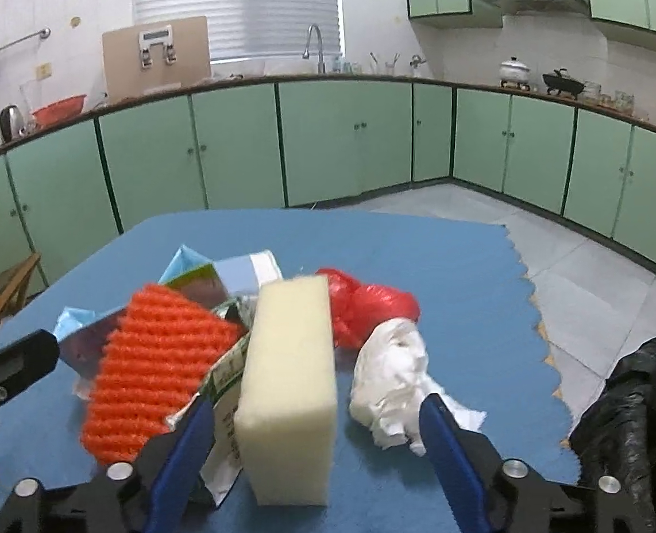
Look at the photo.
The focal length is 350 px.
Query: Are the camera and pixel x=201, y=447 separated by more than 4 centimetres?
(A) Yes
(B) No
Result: (A)
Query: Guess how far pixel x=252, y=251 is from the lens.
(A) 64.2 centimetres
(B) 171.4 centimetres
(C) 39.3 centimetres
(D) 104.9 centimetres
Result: (C)
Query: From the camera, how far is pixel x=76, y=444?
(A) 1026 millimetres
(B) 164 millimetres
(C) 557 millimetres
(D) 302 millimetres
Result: (B)
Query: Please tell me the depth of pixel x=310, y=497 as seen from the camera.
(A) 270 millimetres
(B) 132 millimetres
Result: (B)
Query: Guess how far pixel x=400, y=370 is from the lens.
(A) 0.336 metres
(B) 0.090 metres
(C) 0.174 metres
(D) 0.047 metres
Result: (C)
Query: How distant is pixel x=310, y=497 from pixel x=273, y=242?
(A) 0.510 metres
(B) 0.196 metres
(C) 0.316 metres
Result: (C)
